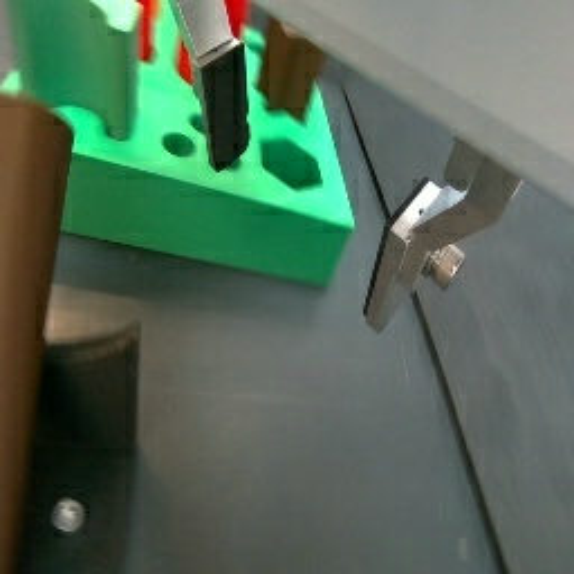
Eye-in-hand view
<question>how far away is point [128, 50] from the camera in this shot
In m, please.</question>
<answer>0.192 m.</answer>
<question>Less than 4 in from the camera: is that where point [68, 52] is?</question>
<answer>No.</answer>
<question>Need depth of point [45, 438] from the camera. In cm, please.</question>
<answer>15.6 cm.</answer>
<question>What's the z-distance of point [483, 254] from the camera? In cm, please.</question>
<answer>28.5 cm.</answer>
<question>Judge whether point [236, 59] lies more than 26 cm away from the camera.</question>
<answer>No.</answer>
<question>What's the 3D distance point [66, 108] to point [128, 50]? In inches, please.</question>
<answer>2.2 in.</answer>
